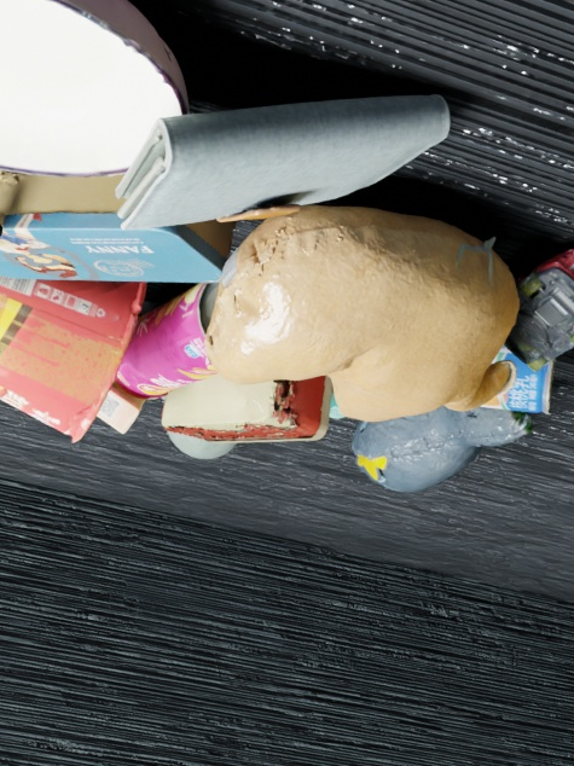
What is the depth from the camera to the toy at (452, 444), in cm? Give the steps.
Edges: (356, 461), (531, 428)
Physical span across the view ≈ 16.5 cm
Apparent span = √((531 − 356)² + (461 − 428)²) = 178 px
Focal length ≈ 1110 px
Distance = focal length × physical span / apparent span = 1110 × 16.5 / 178 = 102.9 cm
